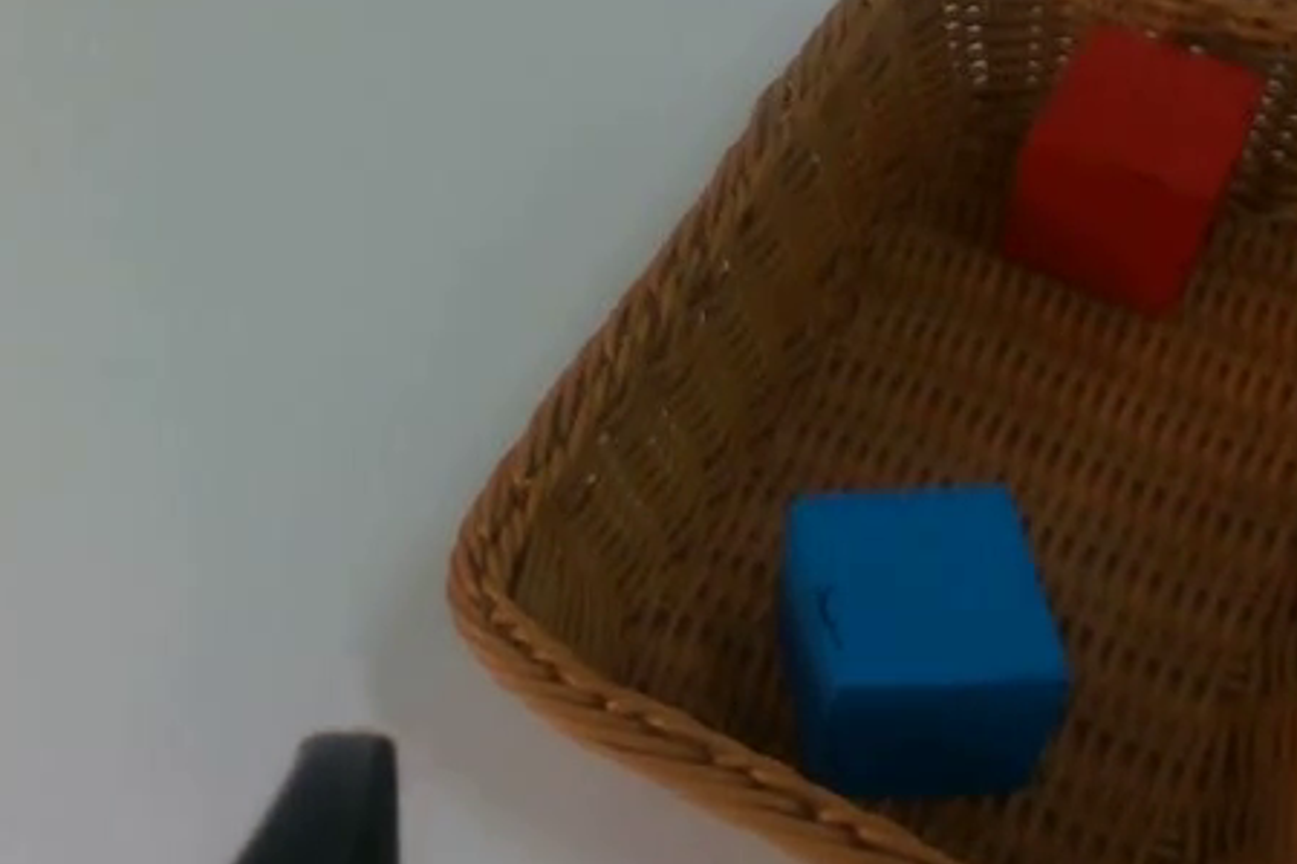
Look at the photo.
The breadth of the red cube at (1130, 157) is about 0.049 meters.
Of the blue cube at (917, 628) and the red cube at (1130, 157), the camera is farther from the red cube.
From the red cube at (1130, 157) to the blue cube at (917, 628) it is 0.156 meters.
